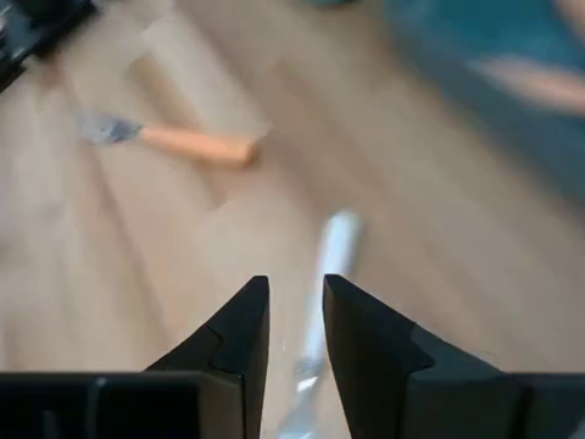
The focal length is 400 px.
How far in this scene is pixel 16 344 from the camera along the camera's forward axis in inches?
11.63

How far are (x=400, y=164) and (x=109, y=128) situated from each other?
0.850ft

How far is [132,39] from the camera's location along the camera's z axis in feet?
1.27

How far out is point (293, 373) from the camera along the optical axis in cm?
21.8

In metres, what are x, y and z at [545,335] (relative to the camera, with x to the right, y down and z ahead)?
(0.115, 0.053, 0.188)

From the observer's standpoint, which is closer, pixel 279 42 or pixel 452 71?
pixel 452 71

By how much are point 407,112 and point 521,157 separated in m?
0.07

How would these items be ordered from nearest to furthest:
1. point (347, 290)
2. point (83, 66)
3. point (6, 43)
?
point (347, 290)
point (83, 66)
point (6, 43)

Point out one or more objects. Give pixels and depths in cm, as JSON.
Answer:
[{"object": "handle", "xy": [335, 234], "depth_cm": 22.9}]

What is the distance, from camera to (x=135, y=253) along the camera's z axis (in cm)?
28.7

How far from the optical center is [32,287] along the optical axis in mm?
312

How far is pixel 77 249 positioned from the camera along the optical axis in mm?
309

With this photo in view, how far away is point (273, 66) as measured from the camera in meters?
0.31

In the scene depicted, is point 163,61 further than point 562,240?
Yes

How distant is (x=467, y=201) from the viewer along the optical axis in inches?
8.73

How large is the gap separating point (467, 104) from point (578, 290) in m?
0.12

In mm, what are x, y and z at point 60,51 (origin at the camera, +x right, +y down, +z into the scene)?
(-264, -191, 429)

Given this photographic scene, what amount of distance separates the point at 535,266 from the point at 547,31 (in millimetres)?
141
